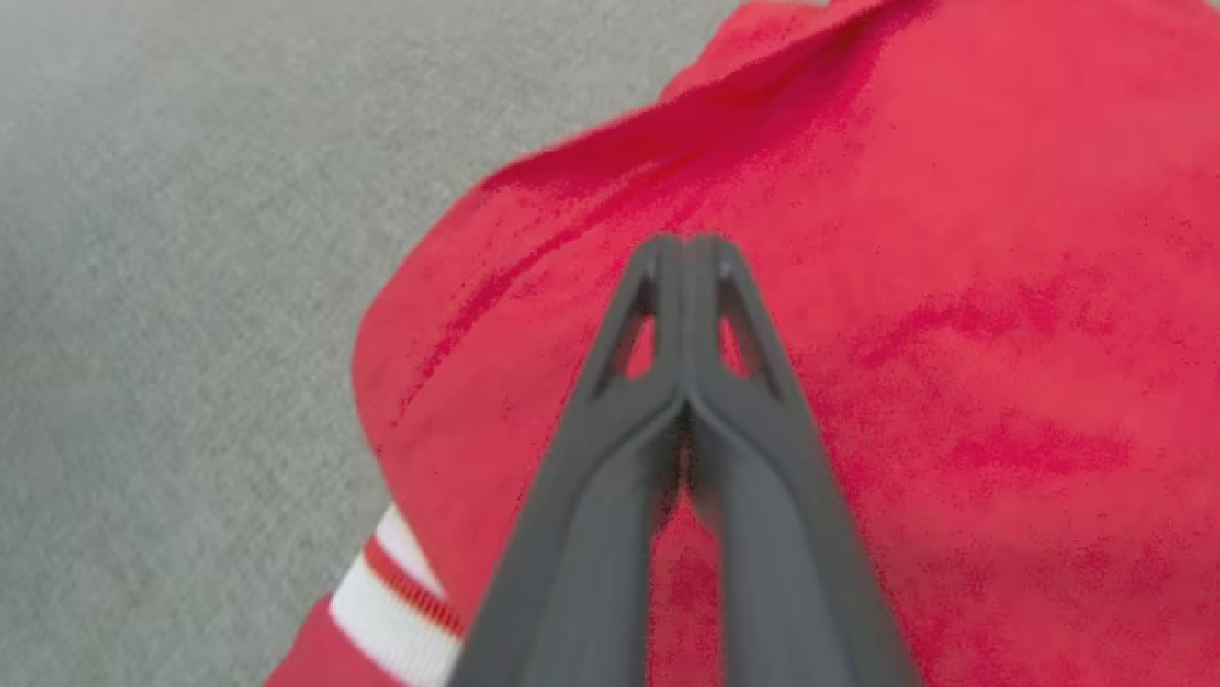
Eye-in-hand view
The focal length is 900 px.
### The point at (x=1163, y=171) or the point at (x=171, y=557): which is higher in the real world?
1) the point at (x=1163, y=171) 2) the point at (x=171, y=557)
1

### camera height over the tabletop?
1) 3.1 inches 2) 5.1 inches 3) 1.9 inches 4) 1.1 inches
2

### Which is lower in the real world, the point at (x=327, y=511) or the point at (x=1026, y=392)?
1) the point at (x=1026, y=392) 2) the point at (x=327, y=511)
2

